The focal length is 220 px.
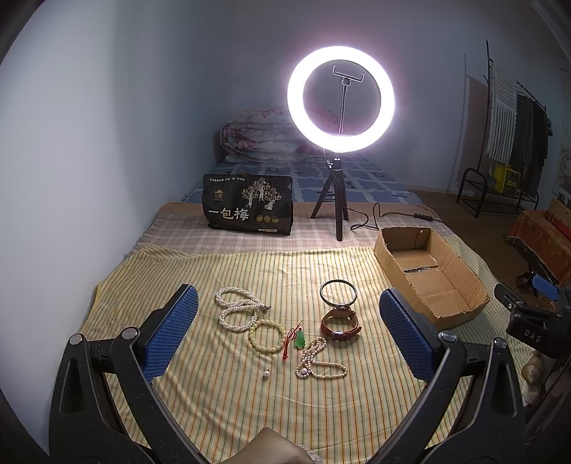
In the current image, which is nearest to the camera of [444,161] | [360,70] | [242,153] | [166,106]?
[360,70]

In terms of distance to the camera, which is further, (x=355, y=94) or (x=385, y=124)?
(x=355, y=94)

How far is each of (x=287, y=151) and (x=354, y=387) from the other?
1.200m

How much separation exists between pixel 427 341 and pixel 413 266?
44.2cm

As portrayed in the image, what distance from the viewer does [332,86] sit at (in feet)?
4.839

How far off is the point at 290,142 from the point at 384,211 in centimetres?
74.5

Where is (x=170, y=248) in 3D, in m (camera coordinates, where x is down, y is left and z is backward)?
(0.057, 0.275, -0.472)

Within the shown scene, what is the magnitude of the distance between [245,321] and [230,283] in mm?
97

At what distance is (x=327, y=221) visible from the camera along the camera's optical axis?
2.062 feet

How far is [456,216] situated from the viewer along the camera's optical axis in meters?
1.436

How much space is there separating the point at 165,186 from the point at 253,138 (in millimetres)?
667

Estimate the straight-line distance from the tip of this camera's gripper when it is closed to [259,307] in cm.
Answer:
24.5

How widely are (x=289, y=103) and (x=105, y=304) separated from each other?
572 millimetres

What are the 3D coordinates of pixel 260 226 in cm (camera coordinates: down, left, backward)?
(0.4, 6.5, -55.3)

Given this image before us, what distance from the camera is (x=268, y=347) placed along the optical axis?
0.294 m

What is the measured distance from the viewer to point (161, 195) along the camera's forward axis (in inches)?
25.50

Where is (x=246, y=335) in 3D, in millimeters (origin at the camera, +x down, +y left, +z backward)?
(172, 62, -309)

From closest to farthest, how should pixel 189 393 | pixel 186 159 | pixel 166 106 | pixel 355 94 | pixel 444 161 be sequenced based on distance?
pixel 189 393 → pixel 166 106 → pixel 186 159 → pixel 355 94 → pixel 444 161

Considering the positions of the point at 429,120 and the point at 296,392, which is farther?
the point at 429,120

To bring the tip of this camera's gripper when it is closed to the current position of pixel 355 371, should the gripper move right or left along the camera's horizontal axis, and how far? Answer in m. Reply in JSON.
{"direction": "right", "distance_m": 0.099}

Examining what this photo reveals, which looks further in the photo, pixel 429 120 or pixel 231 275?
pixel 429 120

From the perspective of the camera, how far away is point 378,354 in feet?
0.890

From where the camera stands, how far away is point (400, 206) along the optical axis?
2.404 ft

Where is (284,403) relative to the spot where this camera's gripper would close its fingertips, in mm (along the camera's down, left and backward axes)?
(196, 2, -85)

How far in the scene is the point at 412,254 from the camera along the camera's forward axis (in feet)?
1.556

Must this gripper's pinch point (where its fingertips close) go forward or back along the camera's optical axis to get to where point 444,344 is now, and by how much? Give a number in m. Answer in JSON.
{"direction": "back", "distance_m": 0.075}

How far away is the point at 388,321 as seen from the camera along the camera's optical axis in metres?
0.092
